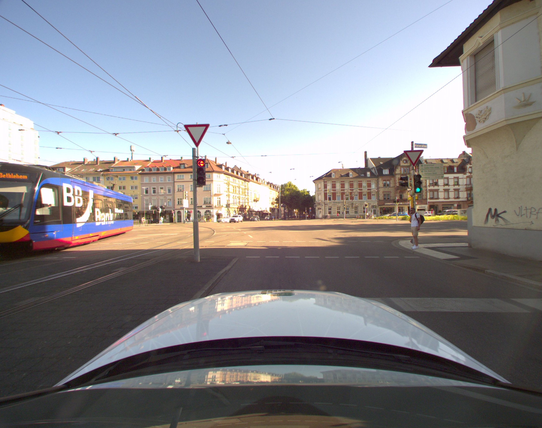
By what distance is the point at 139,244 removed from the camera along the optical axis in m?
10.5

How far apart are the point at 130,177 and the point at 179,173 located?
1454 centimetres

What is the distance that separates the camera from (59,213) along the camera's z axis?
819cm

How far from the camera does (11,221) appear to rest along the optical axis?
686 cm

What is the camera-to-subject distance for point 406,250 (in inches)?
319

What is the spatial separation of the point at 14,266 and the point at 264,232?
39.3 feet

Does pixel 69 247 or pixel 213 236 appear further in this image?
pixel 213 236

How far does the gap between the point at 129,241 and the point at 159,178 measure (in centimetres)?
5427

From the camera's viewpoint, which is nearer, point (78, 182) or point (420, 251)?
point (420, 251)

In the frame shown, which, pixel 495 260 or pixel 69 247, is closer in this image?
pixel 495 260

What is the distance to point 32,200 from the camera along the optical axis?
857cm

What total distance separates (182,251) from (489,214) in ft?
36.8

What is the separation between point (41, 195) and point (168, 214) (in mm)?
55461

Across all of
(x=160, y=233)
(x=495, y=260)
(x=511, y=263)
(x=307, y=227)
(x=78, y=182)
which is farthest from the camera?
(x=307, y=227)

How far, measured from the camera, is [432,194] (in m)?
57.2

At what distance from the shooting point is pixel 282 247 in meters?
8.89

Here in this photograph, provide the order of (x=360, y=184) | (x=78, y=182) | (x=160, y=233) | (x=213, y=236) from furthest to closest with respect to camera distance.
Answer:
(x=360, y=184) > (x=160, y=233) > (x=213, y=236) > (x=78, y=182)

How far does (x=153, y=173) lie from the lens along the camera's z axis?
2285 inches

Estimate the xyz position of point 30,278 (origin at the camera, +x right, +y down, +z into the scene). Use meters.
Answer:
(-5.82, 1.54, 4.83)

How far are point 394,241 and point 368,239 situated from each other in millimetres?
1241

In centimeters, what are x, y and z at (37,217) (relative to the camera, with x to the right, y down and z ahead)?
(-860, 16, 737)

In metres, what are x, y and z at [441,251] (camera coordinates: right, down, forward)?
(6.07, 1.41, 7.41)

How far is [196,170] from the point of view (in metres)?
6.39
